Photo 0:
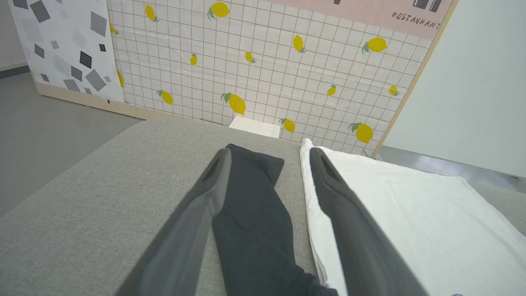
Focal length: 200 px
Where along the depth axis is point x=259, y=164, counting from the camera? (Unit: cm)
Looks like 34.4 centimeters.

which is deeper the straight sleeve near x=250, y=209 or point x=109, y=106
The more distant is point x=109, y=106.

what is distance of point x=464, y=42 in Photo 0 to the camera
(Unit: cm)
About 81.9 centimeters from the camera.

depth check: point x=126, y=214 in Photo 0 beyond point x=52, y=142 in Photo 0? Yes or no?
No.

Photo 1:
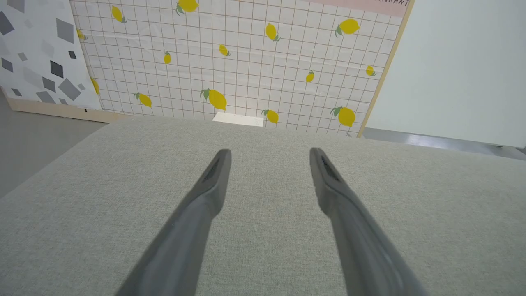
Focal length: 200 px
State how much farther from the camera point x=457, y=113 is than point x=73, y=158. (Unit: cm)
75.6 centimeters farther.

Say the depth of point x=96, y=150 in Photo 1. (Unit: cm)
Roughly 32.1 centimeters from the viewpoint.

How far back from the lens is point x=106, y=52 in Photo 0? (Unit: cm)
90.6 centimeters.

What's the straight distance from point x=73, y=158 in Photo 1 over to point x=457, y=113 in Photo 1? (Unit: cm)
Close to 156.3 centimeters.

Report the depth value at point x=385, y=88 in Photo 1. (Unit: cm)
About 101.5 centimeters from the camera.

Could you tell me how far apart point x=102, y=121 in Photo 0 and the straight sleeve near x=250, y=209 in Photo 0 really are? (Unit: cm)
Somewhere around 113.2 centimeters.

